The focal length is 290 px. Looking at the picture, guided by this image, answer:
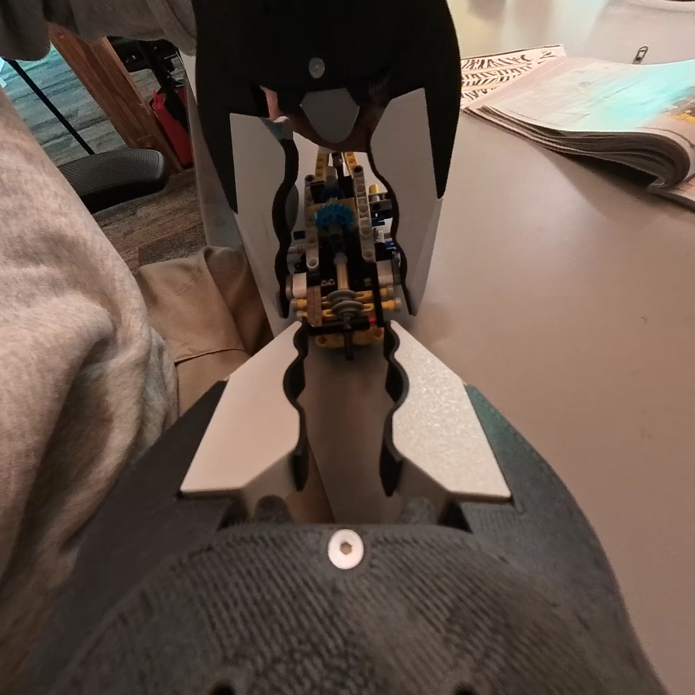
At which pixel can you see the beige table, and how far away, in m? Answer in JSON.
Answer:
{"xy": [545, 300], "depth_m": 0.176}

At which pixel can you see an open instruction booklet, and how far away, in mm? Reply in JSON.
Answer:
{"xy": [582, 97], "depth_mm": 253}

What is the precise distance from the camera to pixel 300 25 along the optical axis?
0.104 metres

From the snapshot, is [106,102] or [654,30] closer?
[654,30]

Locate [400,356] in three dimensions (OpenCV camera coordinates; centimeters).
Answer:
(1.9, 0.3, 10.5)

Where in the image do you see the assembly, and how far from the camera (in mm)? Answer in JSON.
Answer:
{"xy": [340, 270], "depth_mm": 163}

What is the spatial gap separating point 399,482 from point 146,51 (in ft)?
5.457

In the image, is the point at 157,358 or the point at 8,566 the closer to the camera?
the point at 8,566

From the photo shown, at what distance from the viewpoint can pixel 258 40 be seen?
108mm

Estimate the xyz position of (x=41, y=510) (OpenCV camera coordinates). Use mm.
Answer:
(-115, 61, 110)

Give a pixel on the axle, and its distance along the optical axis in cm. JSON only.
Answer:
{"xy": [349, 346], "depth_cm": 15.7}

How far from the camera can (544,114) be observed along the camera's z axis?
0.829ft

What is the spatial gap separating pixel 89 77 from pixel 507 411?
204.0cm

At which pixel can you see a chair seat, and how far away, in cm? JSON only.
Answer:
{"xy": [113, 176], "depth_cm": 31.3}

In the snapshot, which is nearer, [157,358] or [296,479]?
[296,479]

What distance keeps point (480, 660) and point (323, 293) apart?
0.149 m

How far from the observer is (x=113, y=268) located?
0.165 meters

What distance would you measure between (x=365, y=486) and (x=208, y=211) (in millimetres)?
650

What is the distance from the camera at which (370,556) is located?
4.9 cm

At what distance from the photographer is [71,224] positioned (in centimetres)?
16.1

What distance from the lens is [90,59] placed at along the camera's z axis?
4.031 ft

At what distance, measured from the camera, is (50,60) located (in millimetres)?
2871
